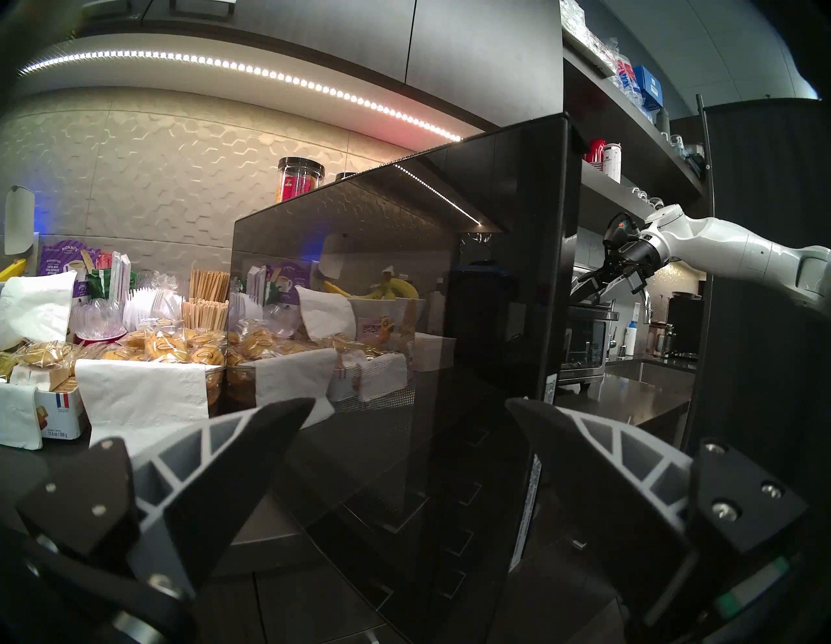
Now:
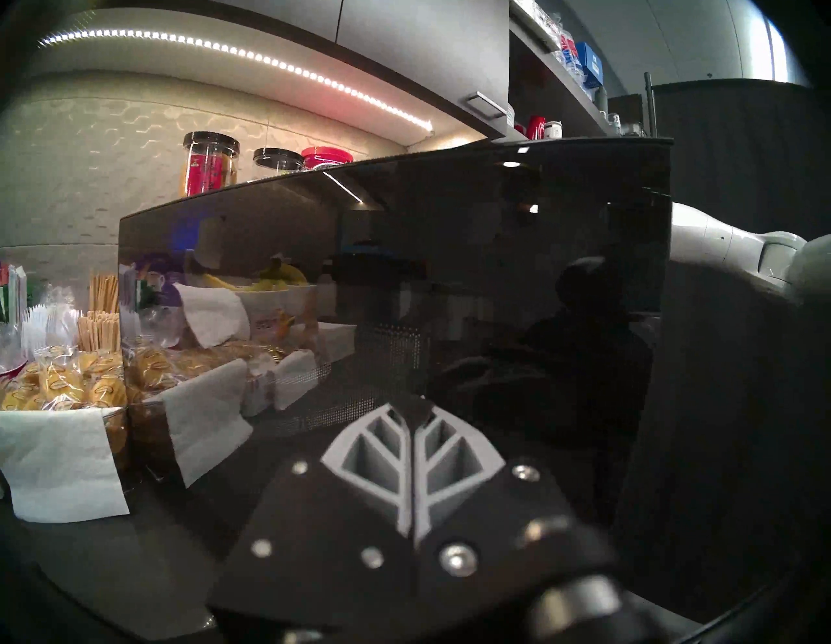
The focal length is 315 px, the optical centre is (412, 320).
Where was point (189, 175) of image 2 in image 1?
[283, 193]
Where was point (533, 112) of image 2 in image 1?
[593, 135]
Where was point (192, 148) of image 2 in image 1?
[286, 171]
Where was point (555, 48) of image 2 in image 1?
[610, 74]
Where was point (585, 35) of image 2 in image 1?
[645, 57]
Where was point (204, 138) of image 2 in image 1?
[296, 162]
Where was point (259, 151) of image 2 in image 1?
[340, 175]
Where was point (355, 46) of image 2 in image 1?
[421, 85]
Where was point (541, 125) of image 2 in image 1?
[601, 148]
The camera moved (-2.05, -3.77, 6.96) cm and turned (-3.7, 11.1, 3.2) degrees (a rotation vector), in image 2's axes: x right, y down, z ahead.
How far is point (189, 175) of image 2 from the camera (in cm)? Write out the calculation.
In image 1: (283, 193)
Lens distortion: too large to triangulate
Depth ≈ 46.2 cm
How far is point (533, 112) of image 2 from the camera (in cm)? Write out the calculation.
In image 1: (593, 135)
Lens distortion: too large to triangulate
Depth ≈ 117.3 cm
